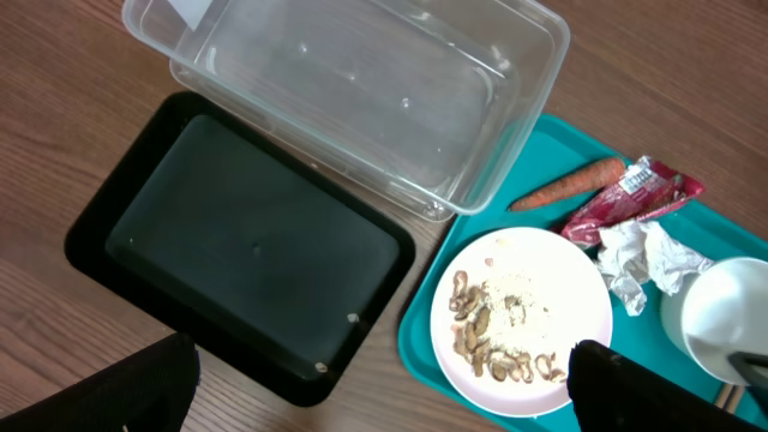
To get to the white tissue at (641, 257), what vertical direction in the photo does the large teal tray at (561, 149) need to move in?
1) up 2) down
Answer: 2
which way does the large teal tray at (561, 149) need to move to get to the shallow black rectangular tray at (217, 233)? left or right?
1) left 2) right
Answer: 1
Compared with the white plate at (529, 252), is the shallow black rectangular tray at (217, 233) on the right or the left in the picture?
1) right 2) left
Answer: 2
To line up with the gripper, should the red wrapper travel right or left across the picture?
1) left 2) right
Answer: 1
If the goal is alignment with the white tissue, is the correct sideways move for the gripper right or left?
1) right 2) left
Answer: 1
